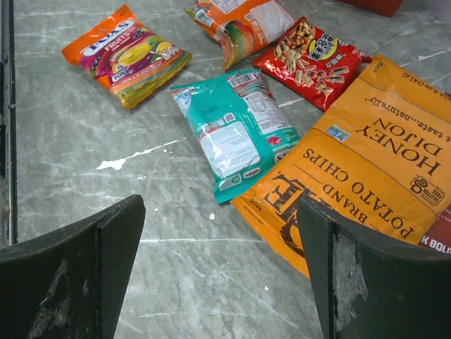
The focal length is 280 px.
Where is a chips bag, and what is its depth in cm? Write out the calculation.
Position in the image: (373, 159)
Endpoints: (314, 126), (423, 234)
Size in the image = √((423 − 314)² + (234 − 126)²) = 153 px
True size ≈ 16.2 cm
Distance = focal length × true size / size in the image = 280 × 16.2 / 153 = 29.6 cm
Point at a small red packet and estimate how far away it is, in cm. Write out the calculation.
Position in the image: (315, 63)
Endpoints: (293, 90), (329, 34)
Size in the image = √((329 − 293)² + (90 − 34)²) = 67 px
True size ≈ 9.9 cm
Distance = focal length × true size / size in the image = 280 × 9.9 / 67 = 41.4 cm
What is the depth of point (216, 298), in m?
0.29
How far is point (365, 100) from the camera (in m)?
0.35
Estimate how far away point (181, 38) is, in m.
0.47
